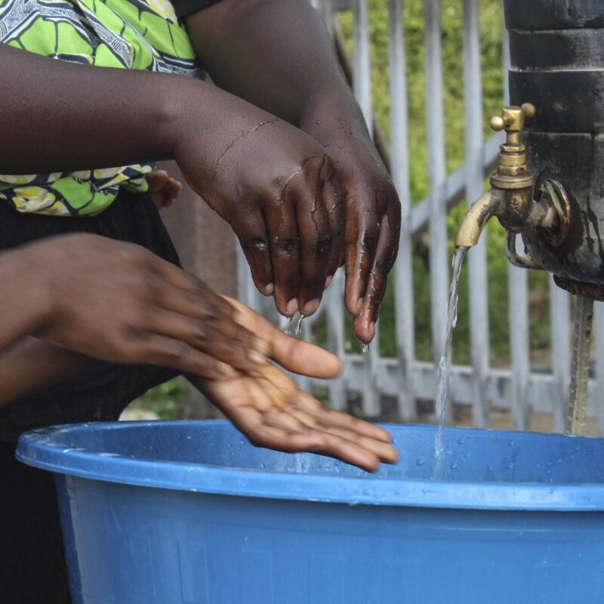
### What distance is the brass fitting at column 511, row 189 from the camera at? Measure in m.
1.315 m

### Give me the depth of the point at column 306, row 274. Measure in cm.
115.8 cm

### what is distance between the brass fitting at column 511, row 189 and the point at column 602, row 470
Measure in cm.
22.6 cm

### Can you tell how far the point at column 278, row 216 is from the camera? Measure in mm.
1119 mm

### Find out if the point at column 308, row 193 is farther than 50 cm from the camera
yes

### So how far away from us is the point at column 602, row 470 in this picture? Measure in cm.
122.2 cm

